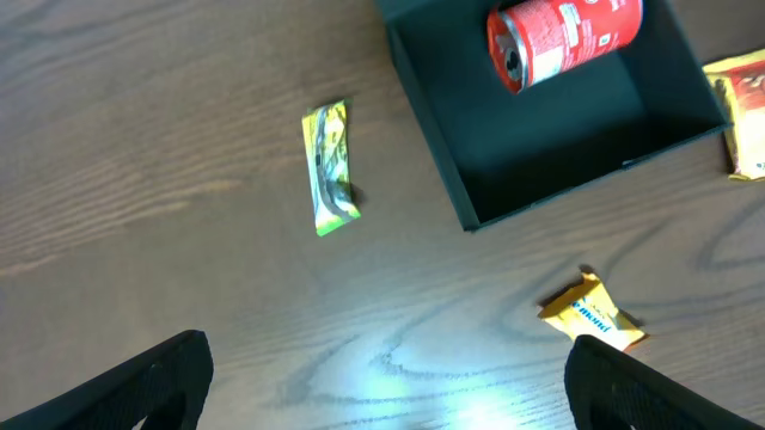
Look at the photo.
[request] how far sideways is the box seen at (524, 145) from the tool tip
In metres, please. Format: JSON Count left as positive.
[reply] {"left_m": -0.130}
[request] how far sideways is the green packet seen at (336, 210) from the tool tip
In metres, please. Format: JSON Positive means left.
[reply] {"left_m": 0.044}
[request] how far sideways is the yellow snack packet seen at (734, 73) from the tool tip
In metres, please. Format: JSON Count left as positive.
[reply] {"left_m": -0.299}
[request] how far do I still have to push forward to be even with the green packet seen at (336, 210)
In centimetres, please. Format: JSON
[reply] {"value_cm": 24.5}
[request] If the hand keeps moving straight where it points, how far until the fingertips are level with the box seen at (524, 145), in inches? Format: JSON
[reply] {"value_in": 11.2}
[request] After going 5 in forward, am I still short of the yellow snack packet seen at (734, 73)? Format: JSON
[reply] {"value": true}
